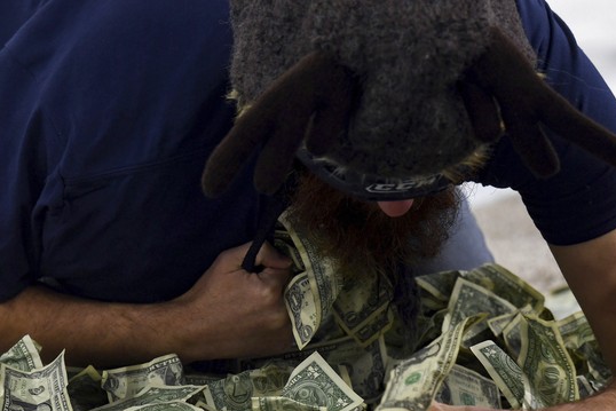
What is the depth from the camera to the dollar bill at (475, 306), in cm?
528.5
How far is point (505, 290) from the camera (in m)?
5.334
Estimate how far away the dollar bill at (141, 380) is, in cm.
516.3
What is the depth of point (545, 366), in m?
5.193
